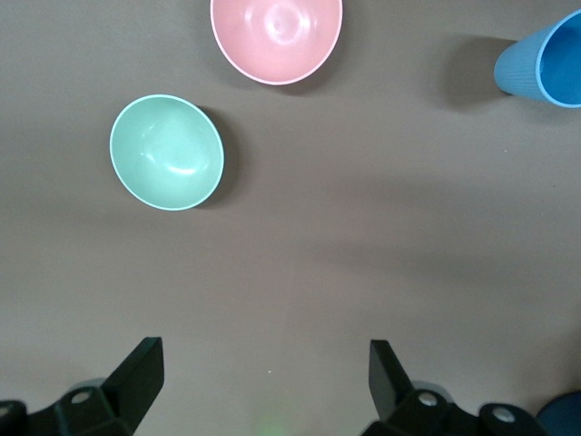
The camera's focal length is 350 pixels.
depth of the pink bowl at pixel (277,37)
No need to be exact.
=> 40 cm
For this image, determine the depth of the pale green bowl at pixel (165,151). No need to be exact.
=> 45 cm
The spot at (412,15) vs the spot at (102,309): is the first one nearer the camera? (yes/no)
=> Yes
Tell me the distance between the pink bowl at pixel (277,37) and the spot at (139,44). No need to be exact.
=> 17 cm
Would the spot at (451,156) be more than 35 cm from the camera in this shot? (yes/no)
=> Yes
